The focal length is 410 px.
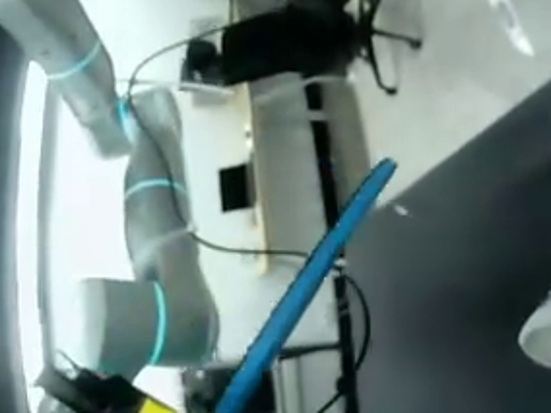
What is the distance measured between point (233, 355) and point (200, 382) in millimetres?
474

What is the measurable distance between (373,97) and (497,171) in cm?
223.5

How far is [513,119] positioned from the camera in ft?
1.145

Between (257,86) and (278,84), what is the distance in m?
0.188

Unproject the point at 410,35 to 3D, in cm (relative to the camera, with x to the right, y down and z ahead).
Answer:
(69.4, -90.9, 192.6)

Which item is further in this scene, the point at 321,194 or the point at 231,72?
the point at 321,194

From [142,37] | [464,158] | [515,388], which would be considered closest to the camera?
[515,388]

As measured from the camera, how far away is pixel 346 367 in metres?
2.997

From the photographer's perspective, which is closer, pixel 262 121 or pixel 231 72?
pixel 231 72

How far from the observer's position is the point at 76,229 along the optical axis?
123.01 inches

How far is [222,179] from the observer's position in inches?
118.59

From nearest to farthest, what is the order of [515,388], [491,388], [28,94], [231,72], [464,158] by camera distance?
[515,388] → [491,388] → [464,158] → [231,72] → [28,94]

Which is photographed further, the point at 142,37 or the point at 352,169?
the point at 142,37

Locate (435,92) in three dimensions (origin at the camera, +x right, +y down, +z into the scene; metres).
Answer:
(0.745, -0.561, 1.781)

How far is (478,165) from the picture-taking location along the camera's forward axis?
1.364 ft

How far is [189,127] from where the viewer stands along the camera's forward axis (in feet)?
11.099

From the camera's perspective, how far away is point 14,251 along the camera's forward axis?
99.16 inches

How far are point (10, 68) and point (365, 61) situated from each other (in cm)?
301.5

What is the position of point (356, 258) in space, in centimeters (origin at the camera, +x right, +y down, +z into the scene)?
(17.1, 10.7, 85.2)

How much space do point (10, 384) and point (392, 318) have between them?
3066 mm

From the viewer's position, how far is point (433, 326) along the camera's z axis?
52.0 centimetres

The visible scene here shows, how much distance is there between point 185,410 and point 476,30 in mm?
2804

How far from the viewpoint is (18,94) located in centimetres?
298.9
